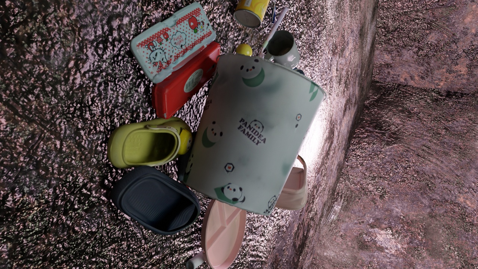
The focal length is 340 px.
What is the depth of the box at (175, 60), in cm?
63.0
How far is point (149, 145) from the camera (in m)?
0.561
